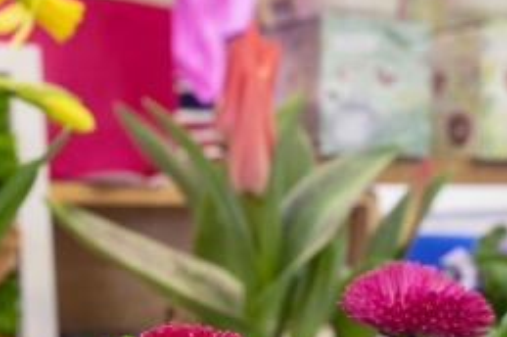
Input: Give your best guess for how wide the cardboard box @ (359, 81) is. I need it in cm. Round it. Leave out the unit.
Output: 10
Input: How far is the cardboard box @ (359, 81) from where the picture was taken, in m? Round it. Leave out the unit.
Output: 0.98
